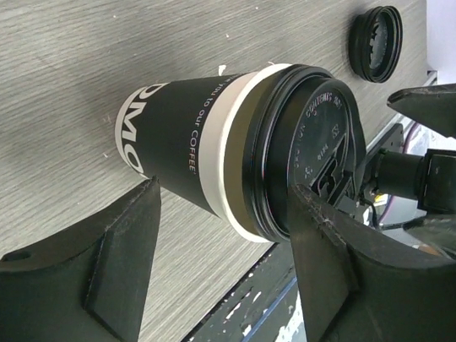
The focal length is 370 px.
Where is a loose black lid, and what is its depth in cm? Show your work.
Location: (376, 42)
Endpoints: (374, 8), (374, 82)
Size in pixels = 82 - 8 = 74 px
Real size ≈ 9.0 cm
Depth = focal length × real size / size in pixels = 370 × 9.0 / 74 = 45.0 cm
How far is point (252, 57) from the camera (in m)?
0.318
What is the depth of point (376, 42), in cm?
45.1
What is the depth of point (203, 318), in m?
0.318
